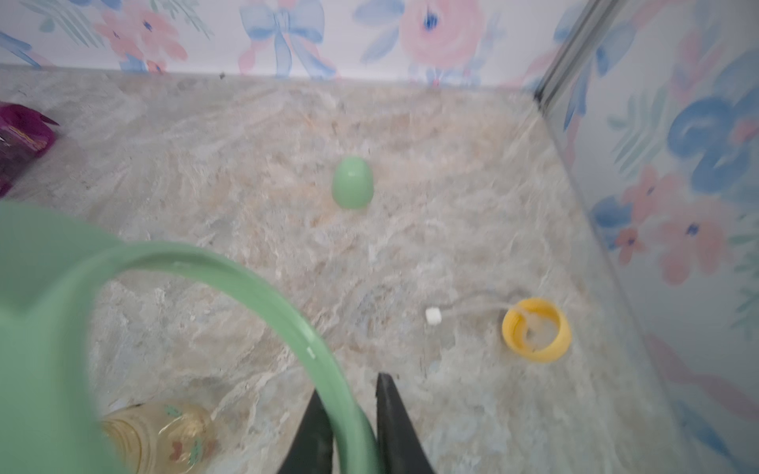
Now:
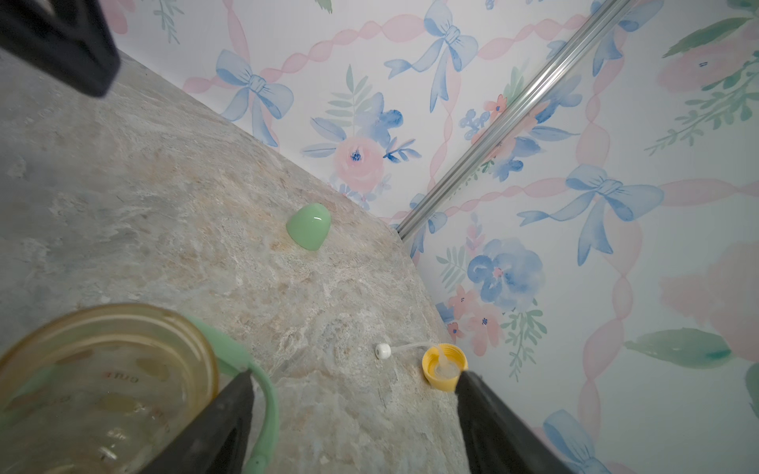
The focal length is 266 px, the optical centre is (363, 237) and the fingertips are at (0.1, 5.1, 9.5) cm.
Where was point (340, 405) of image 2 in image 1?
[366, 377]
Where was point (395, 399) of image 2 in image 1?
[445, 367]
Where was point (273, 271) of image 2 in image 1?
[311, 252]
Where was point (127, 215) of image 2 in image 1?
[200, 247]
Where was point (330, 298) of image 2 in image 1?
[375, 262]
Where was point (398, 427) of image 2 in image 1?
[438, 399]
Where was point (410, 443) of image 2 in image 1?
[452, 416]
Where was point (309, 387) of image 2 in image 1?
[334, 362]
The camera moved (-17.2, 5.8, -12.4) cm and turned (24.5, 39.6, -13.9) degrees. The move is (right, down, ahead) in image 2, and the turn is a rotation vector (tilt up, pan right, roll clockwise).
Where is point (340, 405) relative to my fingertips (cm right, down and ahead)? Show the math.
In image 1: (366, 377)
Lens distortion: small
With the camera's turn undone = (366, 377) rotated by (-24.5, -39.6, 13.9) degrees = (-41, 687)
Shift in x = -41 - 340 = -381 px
Pixels from centre = -41 - 363 = -404 px
Depth = (focal length × move right - pixels from centre × move ahead) / shift = (266 × (-17.2) - (-404) × (-12.4)) / (-381) = (-4575.2 - 5009.6) / (-381) = -9584.8 / (-381) = 25.2 cm
Right of the camera ≈ -2.1 cm
Down from the camera ≈ 14.9 cm
From the fingertips = (right, down, depth) - fingertips = (-2.1, 14.9, 25.2) - (0.1, 5.1, 9.5) = (-2.2, 9.8, 15.7) cm
Between the fingers? no
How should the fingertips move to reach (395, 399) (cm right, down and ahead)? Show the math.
In image 1: (445, 367)
Lens distortion: small
With the camera's turn undone = (445, 367) rotated by (-24.5, -39.6, 13.9) degrees = (169, 587)
Shift in x = 169 - 395 = -226 px
Pixels from centre = 169 - 363 = -194 px
Depth = (focal length × move right - pixels from centre × move ahead) / shift = (266 × (-17.2) - (-194) × (-12.4)) / (-226) = (-4575.2 - 2405.6) / (-226) = -6980.8 / (-226) = 30.9 cm
Right of the camera ≈ 3.8 cm
Down from the camera ≈ 17.6 cm
From the fingertips = (right, down, depth) - fingertips = (3.8, 17.6, 30.9) - (0.1, 5.1, 9.5) = (3.7, 12.5, 21.4) cm
Between the fingers? no
